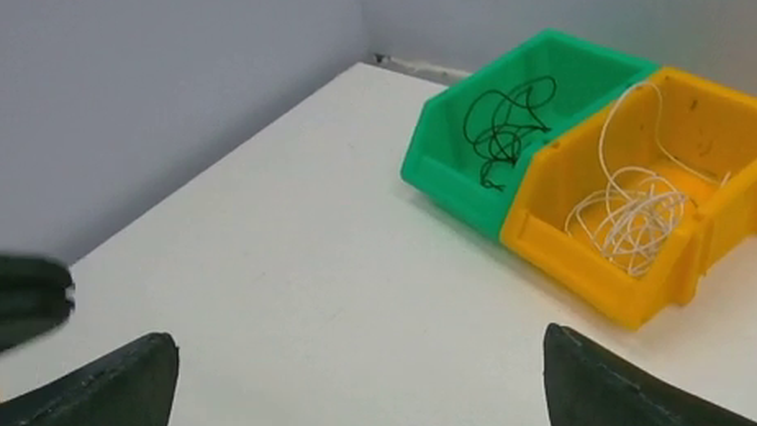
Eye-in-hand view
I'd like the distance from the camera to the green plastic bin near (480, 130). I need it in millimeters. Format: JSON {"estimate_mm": 555}
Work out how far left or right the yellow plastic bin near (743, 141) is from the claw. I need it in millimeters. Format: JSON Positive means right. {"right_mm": 260}
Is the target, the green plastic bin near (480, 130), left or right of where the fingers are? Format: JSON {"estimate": "right"}
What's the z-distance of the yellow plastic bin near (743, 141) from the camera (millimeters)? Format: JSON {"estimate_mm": 448}
